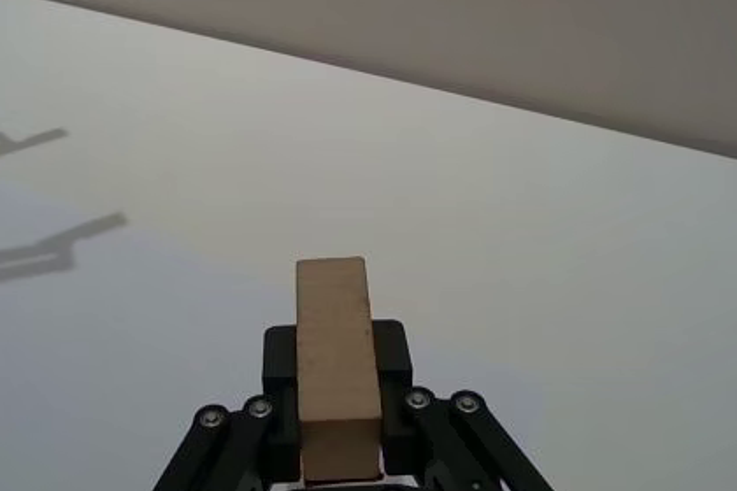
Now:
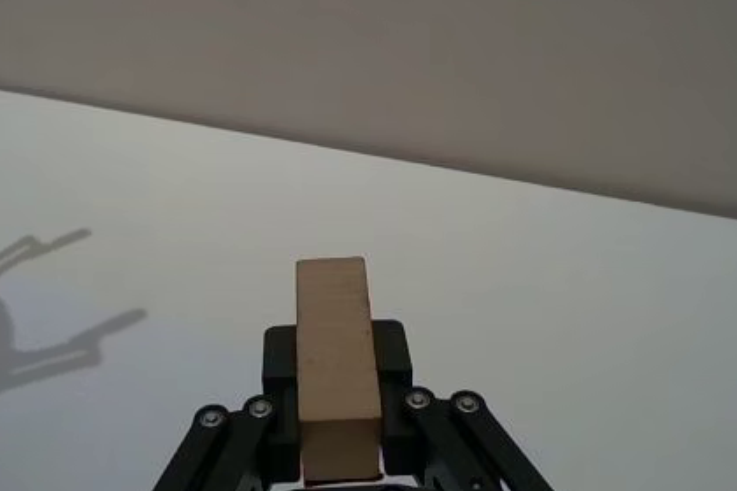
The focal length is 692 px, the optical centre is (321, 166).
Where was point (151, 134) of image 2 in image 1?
[136, 38]
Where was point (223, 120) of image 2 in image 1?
[214, 28]
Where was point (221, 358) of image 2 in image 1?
[205, 271]
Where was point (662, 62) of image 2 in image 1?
out of view
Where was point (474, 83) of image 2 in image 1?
[492, 1]
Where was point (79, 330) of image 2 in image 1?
[48, 232]
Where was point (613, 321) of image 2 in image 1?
[628, 258]
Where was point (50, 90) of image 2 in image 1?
out of view
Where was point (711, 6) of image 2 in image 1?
out of view
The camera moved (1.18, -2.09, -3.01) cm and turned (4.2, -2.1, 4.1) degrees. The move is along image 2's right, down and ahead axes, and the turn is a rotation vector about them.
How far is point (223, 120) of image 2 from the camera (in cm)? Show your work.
Same point in image 1: (214, 28)
Lens distortion: small
With the camera's turn undone = (214, 28) rotated by (-4.2, 2.1, -4.1) degrees = (233, 88)
Shift in y = 88 − 120 = -32 px
Pixels from centre = 88 − 166 = -78 px
Depth = (focal length × move down − pixels from centre × move ahead) / shift = (692 × (-2.09) − (-78) × (-3.01)) / (-32) = (-1446.28 − 234.78) / (-32) = -1681.06 / (-32) = 52.5 cm
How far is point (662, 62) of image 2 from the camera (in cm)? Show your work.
Same point in image 1: out of view, so can't triangulate
Estimated depth ≈ 36.7 cm
